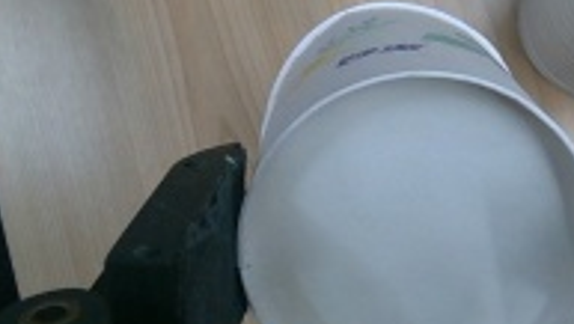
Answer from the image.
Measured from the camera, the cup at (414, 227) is 87 millimeters away.
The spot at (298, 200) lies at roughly 88 millimeters from the camera.
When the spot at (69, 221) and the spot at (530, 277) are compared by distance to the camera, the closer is the spot at (530, 277).
